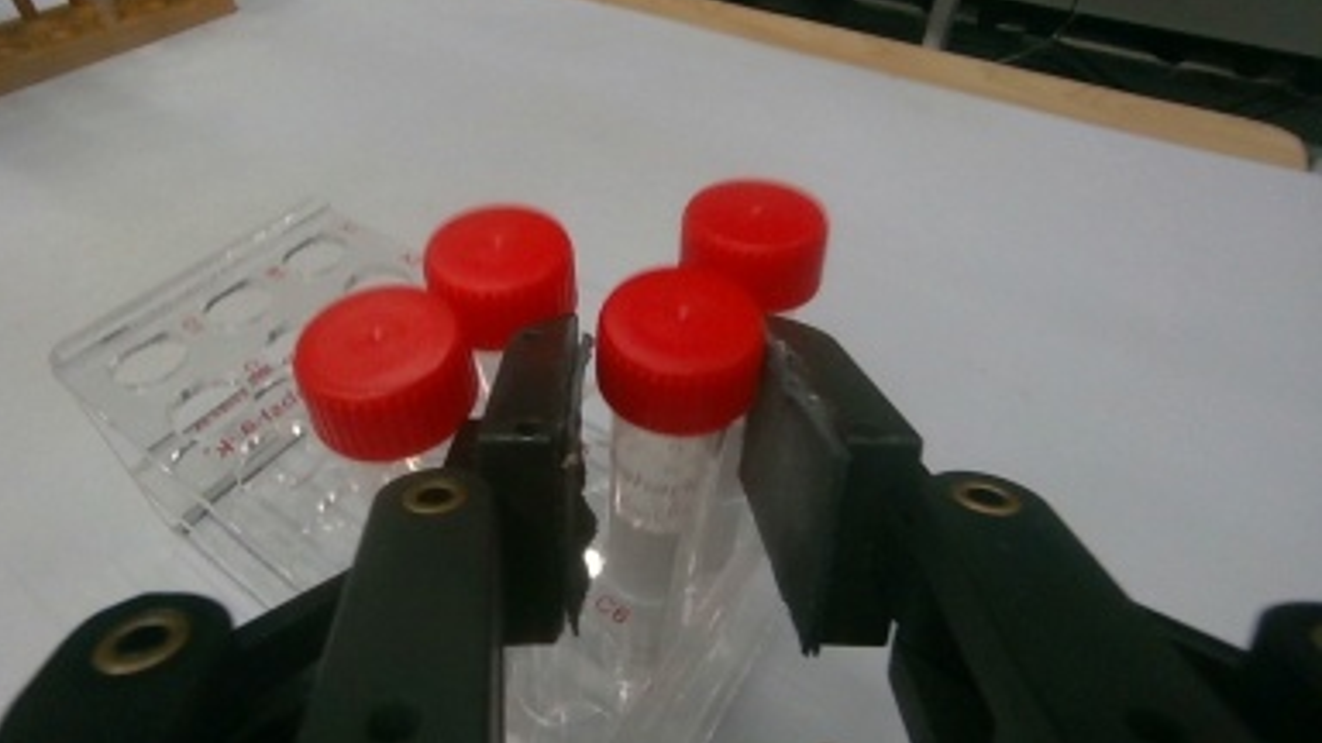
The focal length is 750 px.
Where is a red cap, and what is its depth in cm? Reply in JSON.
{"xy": [683, 349], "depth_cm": 8.1}
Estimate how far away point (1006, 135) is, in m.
0.37
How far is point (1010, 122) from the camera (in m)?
0.38
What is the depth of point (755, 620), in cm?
19.5
